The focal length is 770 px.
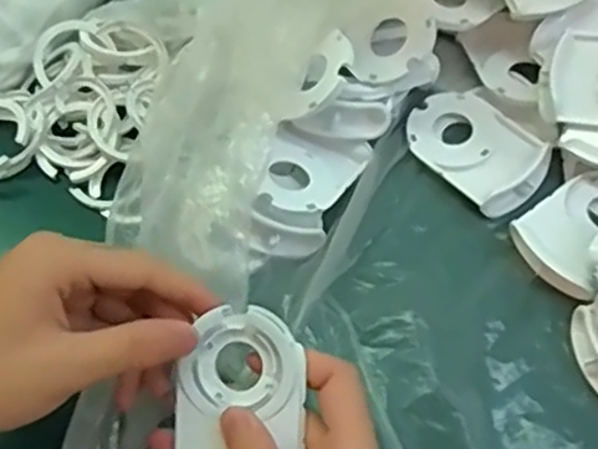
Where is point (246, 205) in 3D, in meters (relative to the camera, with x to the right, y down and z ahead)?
(-0.026, -0.009, 0.384)

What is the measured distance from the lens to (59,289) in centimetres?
30.4

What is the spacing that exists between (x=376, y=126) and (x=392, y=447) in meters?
0.183

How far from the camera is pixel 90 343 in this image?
0.302m

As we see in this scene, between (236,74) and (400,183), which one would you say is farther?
(400,183)

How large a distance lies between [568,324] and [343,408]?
16.0cm

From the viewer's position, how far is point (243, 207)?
1.261 ft

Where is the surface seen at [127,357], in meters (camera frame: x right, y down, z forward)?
(-0.070, 0.055, 0.310)

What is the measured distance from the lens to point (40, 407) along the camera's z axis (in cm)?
29.6

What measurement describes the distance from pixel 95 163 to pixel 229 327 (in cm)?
16.8

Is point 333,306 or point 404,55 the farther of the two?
point 404,55

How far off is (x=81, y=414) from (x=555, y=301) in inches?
9.93

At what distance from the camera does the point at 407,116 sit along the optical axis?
474 mm

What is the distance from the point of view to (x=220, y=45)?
15.90 inches

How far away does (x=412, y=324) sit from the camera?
0.394 m

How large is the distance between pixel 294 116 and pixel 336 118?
2.8 cm

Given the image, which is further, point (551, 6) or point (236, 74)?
point (551, 6)

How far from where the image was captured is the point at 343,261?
41.9 cm

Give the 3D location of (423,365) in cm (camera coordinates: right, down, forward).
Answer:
(6.1, 6.9, 37.7)

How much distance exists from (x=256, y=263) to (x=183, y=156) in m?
0.069

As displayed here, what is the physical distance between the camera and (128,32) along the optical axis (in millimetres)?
485
